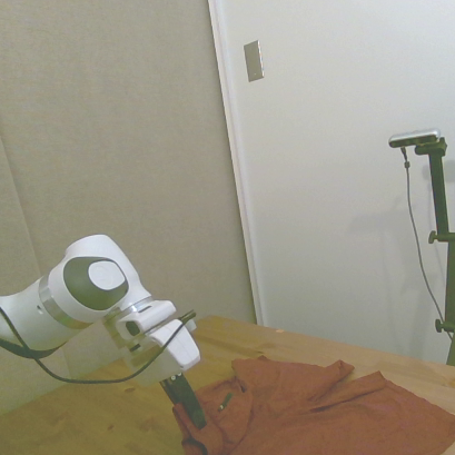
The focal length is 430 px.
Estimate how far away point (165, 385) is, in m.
0.714
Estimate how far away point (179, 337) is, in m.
0.638
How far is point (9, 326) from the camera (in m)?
0.594
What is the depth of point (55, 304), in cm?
57.8
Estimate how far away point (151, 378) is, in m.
0.721
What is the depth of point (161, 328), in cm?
63.5
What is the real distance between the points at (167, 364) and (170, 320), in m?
0.067
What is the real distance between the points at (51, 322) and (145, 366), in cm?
17.9
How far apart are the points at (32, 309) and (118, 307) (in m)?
0.117
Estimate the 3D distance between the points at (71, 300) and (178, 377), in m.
0.211
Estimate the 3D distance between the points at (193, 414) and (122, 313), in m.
0.197
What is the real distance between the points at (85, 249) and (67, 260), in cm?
5.8
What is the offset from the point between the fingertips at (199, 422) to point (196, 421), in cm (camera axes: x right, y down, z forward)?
-0.3, -0.6, -1.2
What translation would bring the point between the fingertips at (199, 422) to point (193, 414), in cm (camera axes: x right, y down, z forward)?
-0.8, -1.7, -1.3
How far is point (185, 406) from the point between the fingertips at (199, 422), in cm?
4.0
